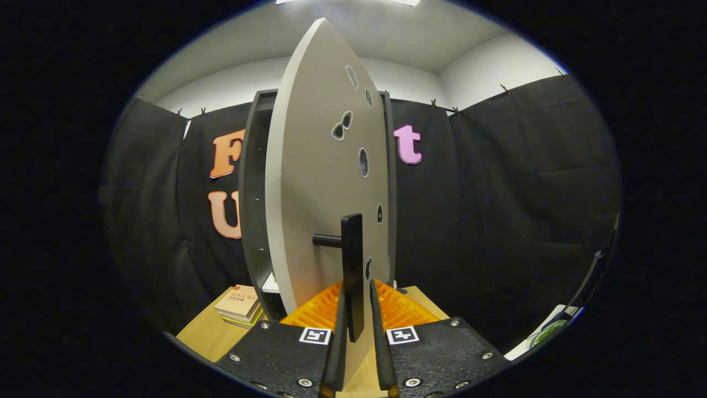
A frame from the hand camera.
The range from the camera to the spot at 443,104 is 1070 mm.
The range from the camera to the spot at 242,305 is 488 mm.
The range from the camera to the spot at 478,176 is 911 mm.
The range from the camera to the spot at 434,228 is 1009 mm.
